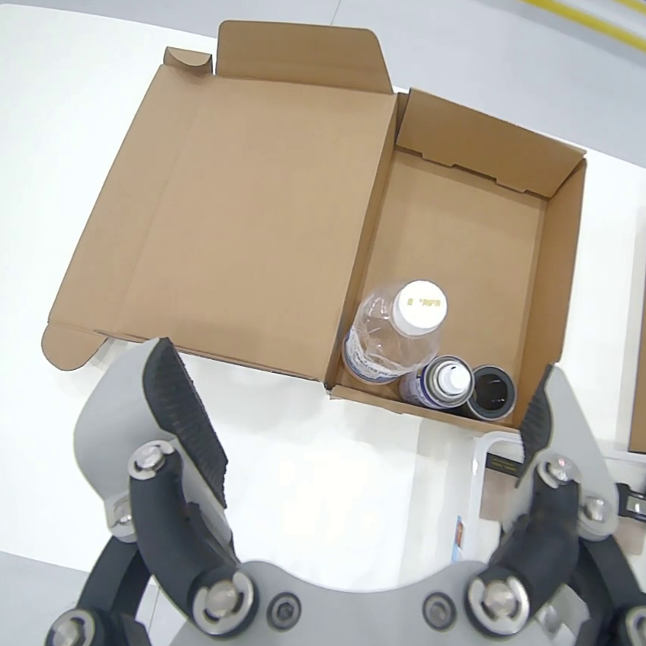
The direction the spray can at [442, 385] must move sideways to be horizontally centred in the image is left.
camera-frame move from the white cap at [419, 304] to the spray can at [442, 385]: 3.0 centimetres to the right, 5.4 centimetres down and 8.7 centimetres forward
